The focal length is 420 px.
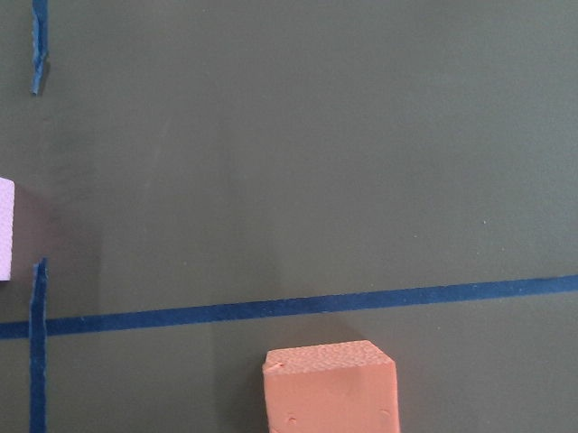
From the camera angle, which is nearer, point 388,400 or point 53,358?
point 388,400

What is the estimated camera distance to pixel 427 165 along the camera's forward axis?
259 millimetres

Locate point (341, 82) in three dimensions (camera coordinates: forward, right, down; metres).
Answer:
(0.265, 0.033, -0.086)

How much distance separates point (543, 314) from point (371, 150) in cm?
14.2

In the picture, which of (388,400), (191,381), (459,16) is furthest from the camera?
(459,16)

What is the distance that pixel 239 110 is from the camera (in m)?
0.262

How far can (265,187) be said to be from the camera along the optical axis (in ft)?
0.840

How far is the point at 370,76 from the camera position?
26.6 cm

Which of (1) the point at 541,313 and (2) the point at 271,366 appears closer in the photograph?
(2) the point at 271,366

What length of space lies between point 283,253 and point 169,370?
9.4cm

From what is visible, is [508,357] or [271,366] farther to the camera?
[508,357]

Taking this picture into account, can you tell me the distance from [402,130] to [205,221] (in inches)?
5.28

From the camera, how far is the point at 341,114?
262 mm

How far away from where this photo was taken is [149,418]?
237mm

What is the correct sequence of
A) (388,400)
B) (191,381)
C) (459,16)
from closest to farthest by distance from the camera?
(388,400)
(191,381)
(459,16)

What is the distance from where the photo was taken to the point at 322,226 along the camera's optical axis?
0.831 ft

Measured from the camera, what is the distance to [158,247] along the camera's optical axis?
0.251 m

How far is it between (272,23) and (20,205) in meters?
0.193

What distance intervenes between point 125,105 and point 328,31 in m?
0.137

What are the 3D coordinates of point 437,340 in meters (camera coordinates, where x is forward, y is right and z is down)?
(0.246, 0.087, 0.072)

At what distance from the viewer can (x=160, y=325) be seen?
24.4 centimetres

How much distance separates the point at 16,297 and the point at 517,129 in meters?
0.321

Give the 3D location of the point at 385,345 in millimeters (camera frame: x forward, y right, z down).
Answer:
(245, 56, 74)
